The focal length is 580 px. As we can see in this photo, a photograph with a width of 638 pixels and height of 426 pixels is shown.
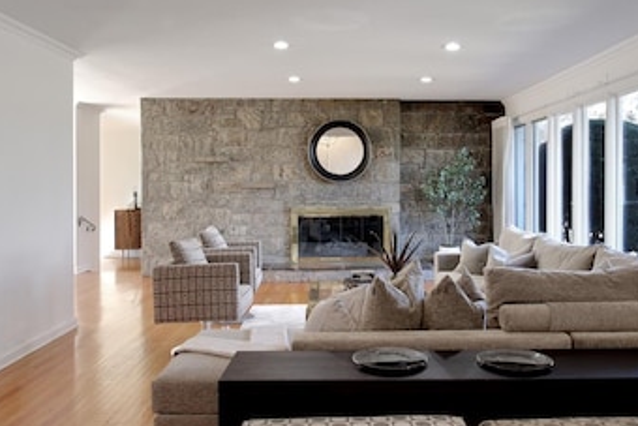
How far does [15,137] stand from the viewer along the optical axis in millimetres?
4502

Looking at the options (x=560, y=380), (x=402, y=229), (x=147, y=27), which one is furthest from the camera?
(x=402, y=229)

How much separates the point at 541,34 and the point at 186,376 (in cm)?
373

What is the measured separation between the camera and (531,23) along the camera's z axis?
4229 millimetres

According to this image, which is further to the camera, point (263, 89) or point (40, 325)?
point (263, 89)

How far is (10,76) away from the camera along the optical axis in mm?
4430

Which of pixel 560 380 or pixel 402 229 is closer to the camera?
pixel 560 380

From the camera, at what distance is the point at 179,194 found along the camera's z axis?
27.1 ft

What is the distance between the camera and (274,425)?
2113mm

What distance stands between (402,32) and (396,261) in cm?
197

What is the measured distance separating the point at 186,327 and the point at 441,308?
3.20 meters

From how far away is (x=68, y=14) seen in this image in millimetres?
4111

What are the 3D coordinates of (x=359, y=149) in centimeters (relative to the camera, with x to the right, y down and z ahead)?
(60, -93, 827)

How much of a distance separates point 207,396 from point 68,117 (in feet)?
11.3

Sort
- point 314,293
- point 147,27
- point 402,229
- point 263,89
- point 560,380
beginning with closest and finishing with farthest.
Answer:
point 560,380
point 147,27
point 314,293
point 263,89
point 402,229

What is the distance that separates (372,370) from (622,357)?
3.70ft

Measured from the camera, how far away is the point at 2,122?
4335mm

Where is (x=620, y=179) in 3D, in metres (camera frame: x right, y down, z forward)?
(2.84, -0.32, 5.27)

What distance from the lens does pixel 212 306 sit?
4.81 metres

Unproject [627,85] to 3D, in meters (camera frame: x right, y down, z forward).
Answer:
(2.72, -1.12, 4.89)

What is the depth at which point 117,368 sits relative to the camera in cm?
426

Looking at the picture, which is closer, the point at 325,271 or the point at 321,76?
the point at 321,76

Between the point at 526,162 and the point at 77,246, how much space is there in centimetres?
683
